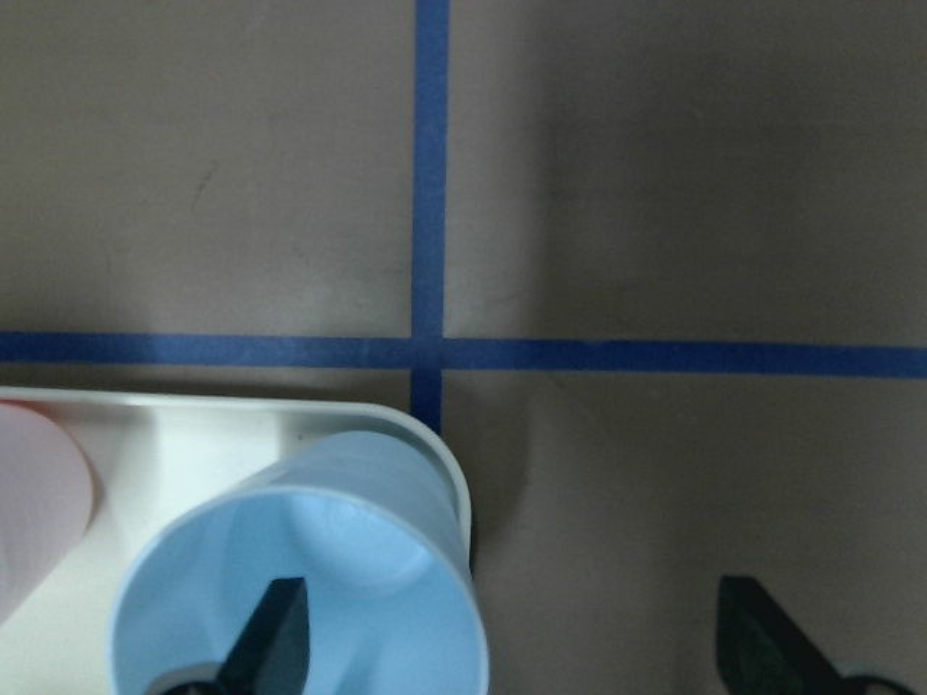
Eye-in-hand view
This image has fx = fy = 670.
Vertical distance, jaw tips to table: 5.8cm
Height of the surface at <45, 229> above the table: 0.0cm
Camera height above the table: 20.9cm
